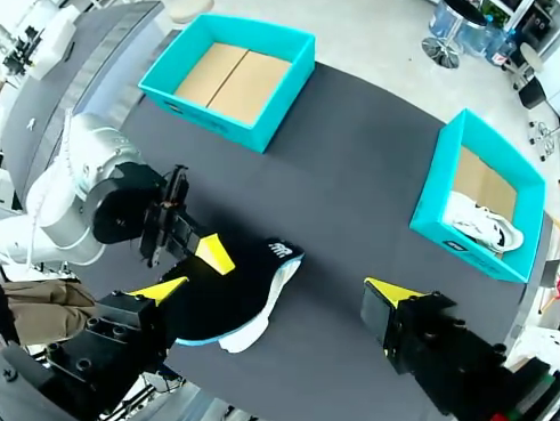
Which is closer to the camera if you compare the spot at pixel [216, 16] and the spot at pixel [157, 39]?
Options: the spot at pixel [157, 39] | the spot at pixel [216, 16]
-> the spot at pixel [216, 16]
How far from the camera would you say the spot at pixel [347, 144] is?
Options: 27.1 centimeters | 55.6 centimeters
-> 55.6 centimeters
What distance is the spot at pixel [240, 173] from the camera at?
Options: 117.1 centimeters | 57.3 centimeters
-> 57.3 centimeters
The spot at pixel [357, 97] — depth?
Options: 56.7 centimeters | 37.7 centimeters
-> 56.7 centimeters
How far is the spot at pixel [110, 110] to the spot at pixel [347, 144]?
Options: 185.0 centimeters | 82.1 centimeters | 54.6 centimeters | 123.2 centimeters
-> 82.1 centimeters
